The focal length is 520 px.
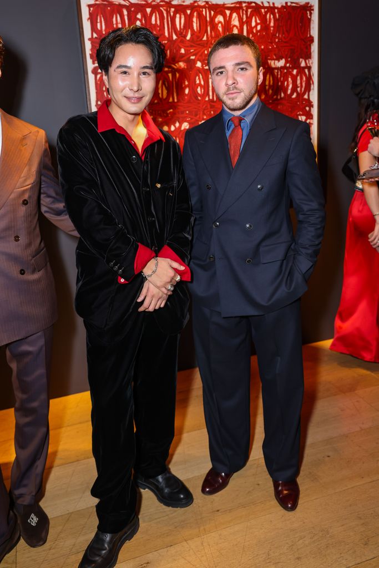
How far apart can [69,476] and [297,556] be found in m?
1.10

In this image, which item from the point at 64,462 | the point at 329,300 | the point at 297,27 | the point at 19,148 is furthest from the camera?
the point at 329,300

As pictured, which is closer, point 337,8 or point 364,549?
point 364,549

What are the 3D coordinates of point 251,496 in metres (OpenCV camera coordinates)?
(0.27, 0.91, 2.21)

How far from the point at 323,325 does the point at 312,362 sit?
421 mm

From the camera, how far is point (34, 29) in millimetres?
2605

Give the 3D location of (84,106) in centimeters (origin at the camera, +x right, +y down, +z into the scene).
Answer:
(-57, -96, 280)

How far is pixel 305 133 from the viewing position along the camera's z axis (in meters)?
1.91

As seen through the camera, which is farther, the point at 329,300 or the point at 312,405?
the point at 329,300

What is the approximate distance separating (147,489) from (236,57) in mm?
1812

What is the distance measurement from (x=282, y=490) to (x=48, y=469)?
111 cm

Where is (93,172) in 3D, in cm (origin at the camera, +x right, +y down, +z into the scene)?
(-32, -37, 173)

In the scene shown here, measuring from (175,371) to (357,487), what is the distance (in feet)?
3.10

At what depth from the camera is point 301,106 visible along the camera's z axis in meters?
3.22

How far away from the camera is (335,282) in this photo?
3707mm

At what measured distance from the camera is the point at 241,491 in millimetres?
2244

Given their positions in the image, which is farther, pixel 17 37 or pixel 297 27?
pixel 297 27

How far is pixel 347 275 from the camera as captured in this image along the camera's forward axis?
3.34 meters

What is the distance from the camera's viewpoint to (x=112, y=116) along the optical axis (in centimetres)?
181

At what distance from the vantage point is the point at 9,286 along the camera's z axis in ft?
6.10

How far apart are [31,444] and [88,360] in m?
0.48

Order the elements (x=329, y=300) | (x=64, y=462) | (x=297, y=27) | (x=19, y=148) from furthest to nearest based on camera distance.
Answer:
(x=329, y=300), (x=297, y=27), (x=64, y=462), (x=19, y=148)

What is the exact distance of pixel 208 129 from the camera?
203 cm
